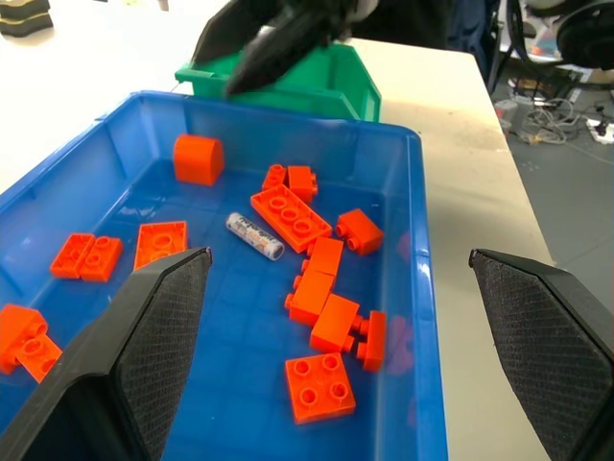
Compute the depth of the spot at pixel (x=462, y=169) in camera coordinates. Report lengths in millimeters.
About 374 mm from the camera.

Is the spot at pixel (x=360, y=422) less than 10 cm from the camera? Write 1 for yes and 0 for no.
0

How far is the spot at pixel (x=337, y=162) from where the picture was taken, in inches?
The spot at pixel (x=337, y=162) sits about 12.0 in away.

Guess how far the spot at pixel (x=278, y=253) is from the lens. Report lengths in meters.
The camera is 0.250 m from the spot at pixel (x=278, y=253).

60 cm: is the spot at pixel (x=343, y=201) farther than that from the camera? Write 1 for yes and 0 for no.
0

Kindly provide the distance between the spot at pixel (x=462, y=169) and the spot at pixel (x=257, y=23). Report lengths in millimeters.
It's about 236 mm.

